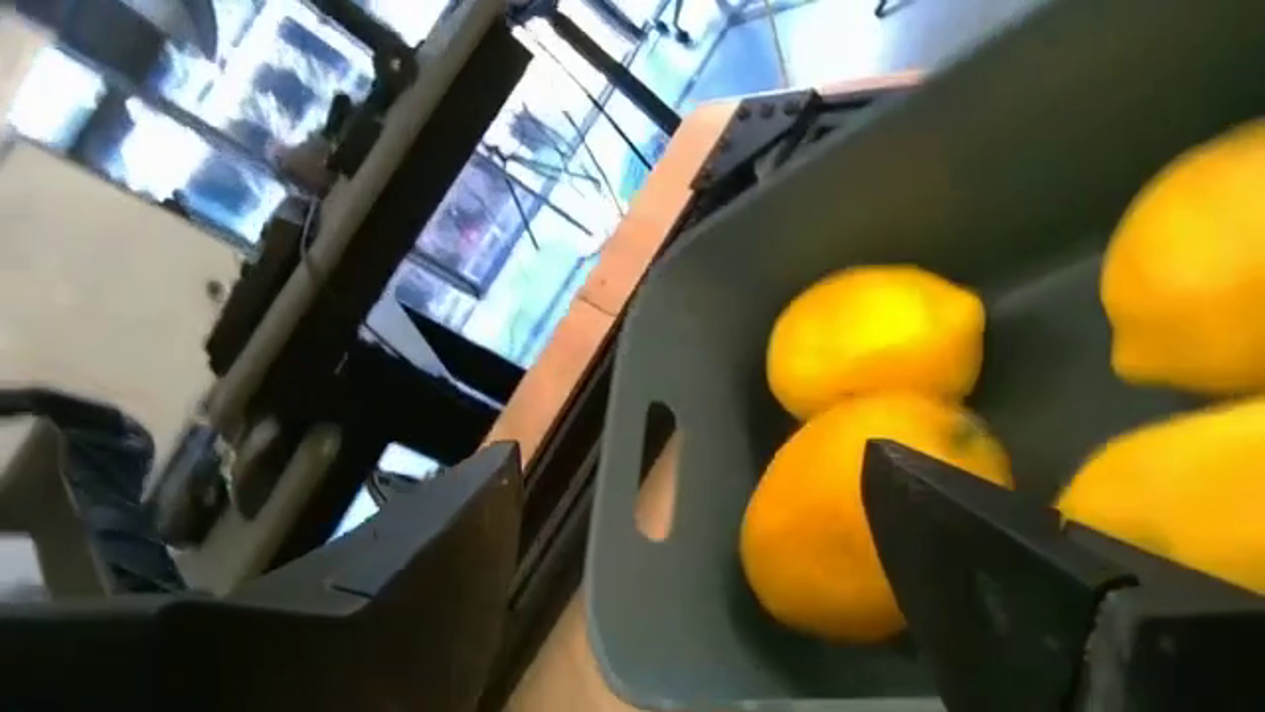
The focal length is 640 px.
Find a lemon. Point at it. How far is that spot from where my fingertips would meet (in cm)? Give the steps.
Where the fingertips would meet: pixel (707, 465), depth: about 10.9 cm
Lemon: pixel (880, 333), depth: about 18.4 cm
Forward = object depth - fingertip depth = 18.4 - 10.9 = 7.5 cm
Right of the fingertips: about 5.7 cm
Down from the fingertips: about -2.5 cm
Distance = sqrt(forward^2 + right^2 + down^2) = sqrt(7.5^2 + 5.7^2 + (-2.5)^2) = 9.7 cm
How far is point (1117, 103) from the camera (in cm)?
16.0
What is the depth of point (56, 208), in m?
2.229
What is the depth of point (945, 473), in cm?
9.0
